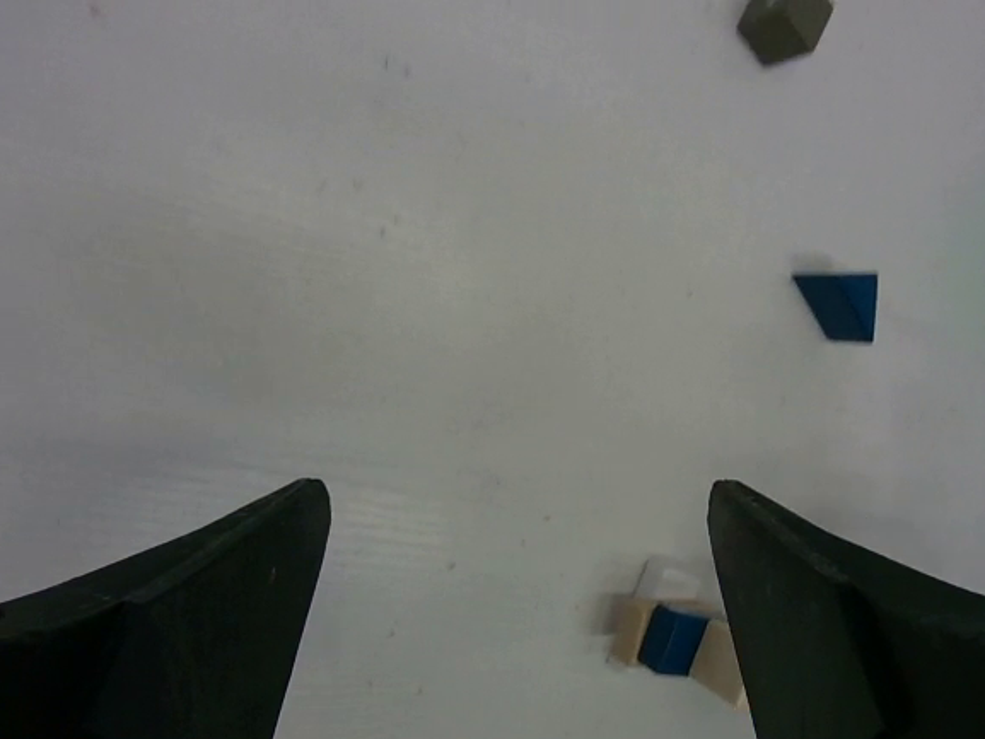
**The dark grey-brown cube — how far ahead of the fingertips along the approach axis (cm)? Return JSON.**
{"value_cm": 27.2}

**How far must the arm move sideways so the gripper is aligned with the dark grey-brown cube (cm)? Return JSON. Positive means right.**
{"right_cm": 12.4}

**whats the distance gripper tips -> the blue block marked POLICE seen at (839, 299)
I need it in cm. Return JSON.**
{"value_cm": 30.8}

